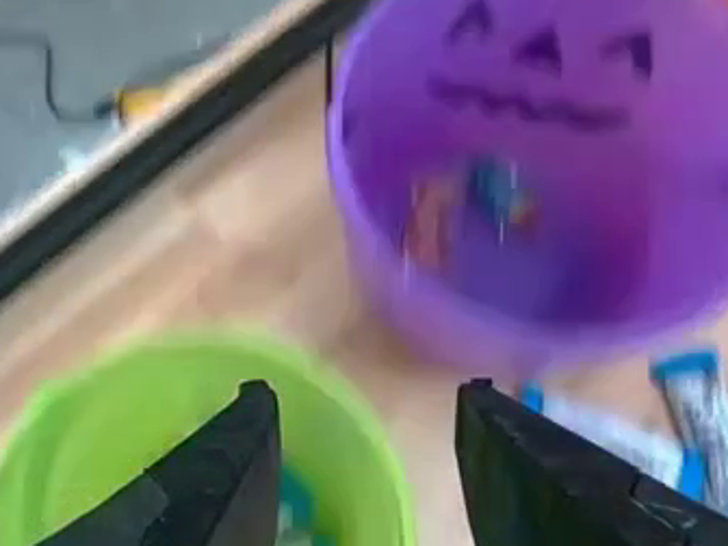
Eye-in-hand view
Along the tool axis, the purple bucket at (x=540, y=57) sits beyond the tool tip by 11 inches.
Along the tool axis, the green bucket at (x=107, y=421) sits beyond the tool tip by 6 inches.
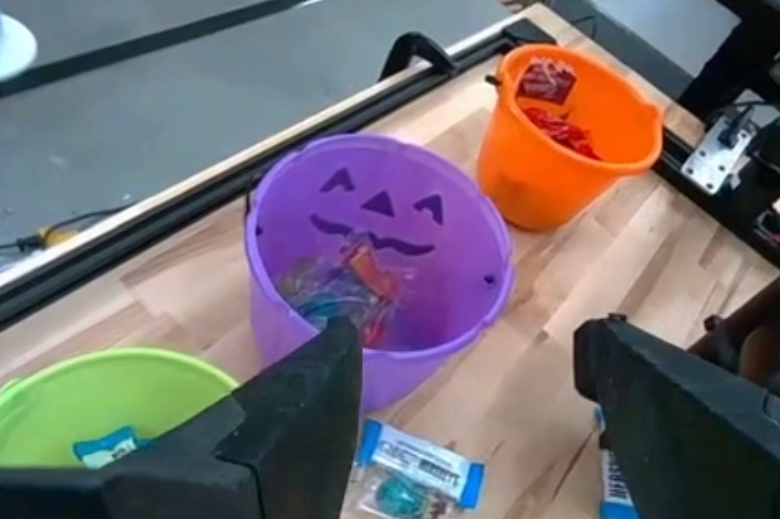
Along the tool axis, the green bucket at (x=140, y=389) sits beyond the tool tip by 7 inches.
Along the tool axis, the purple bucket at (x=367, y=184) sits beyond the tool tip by 14 inches.
